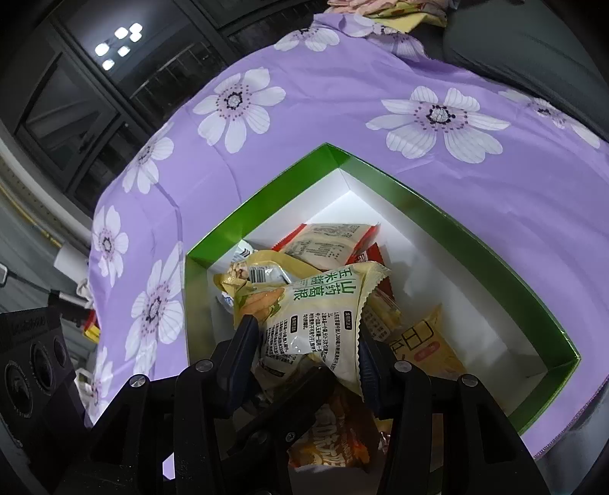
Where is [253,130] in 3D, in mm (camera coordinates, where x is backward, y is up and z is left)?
(-492, 273, 117)

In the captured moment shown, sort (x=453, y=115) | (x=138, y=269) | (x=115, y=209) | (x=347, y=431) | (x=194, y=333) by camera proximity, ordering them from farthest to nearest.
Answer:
1. (x=115, y=209)
2. (x=138, y=269)
3. (x=453, y=115)
4. (x=194, y=333)
5. (x=347, y=431)

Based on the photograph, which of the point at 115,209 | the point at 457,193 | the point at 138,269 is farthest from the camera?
the point at 115,209

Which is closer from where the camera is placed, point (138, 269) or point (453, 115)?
point (453, 115)

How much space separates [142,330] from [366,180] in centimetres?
43.7

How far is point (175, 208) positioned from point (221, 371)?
1.832 feet

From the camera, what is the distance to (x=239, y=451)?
58mm

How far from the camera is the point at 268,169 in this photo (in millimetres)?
408

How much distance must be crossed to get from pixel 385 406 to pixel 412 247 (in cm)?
15.7

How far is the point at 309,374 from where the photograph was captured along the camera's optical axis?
0.301 ft

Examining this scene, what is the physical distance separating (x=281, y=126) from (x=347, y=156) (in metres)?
0.337

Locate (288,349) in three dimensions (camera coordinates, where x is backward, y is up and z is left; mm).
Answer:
(-96, -45, 7)

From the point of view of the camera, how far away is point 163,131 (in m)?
0.535

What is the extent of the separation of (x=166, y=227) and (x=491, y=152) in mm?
651

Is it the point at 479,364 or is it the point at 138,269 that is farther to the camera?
the point at 138,269

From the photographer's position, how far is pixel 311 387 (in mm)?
88

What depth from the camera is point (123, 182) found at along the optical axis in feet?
1.770

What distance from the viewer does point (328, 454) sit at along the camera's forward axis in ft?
0.292

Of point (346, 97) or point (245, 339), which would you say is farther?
point (346, 97)

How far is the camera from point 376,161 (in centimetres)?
29.1

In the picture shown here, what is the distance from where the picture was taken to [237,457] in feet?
0.173

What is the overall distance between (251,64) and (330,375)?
68.1 cm

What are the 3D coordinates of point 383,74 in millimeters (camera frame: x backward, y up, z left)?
(-401, 390, -176)
